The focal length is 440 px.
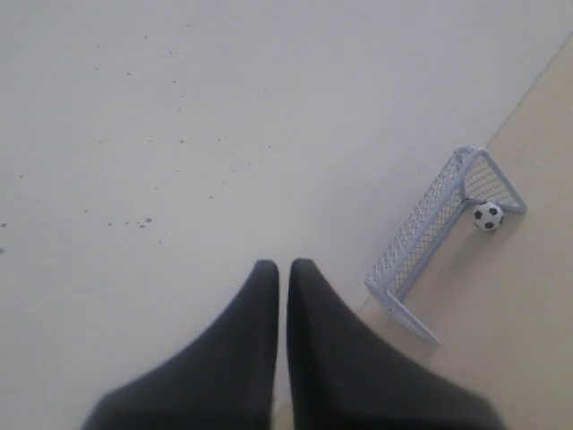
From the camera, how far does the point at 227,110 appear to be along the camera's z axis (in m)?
0.49

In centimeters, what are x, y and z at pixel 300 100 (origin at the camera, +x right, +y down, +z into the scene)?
(1.9, -11.2, 52.5)

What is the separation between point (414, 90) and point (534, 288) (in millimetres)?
274

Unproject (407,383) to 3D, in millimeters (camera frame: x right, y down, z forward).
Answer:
(17, 26, 61)

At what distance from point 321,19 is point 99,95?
260 mm

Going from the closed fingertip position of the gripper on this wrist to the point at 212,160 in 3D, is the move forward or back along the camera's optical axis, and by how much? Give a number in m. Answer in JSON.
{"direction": "forward", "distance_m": 0.379}

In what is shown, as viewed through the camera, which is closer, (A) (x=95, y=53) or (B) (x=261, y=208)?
(A) (x=95, y=53)

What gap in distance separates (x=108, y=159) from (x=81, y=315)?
6.77 inches

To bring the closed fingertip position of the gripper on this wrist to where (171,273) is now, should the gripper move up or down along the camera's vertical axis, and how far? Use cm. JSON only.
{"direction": "down", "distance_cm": 5.8}

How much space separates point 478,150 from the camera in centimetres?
49.4

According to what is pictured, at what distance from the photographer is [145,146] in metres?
0.47

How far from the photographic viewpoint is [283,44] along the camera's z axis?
0.50 metres

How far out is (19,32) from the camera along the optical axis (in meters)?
0.41

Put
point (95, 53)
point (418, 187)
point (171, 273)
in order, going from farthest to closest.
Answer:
1. point (418, 187)
2. point (171, 273)
3. point (95, 53)

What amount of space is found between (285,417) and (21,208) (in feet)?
1.40

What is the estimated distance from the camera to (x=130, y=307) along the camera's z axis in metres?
0.50

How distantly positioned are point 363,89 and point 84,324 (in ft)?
1.39

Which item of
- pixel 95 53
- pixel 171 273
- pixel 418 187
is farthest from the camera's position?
pixel 418 187

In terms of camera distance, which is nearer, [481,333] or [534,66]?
[481,333]

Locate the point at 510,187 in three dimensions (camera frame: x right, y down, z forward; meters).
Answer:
(0.278, -0.009, 0.546)

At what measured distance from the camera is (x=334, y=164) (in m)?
0.56

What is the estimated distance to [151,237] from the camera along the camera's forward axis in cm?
49.1

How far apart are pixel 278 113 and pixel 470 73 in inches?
11.13

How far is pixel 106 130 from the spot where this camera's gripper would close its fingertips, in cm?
39.3

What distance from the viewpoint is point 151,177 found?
0.48 meters

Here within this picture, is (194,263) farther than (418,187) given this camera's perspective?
No

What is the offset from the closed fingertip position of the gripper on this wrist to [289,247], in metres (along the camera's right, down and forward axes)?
(0.005, 0.035, 0.438)
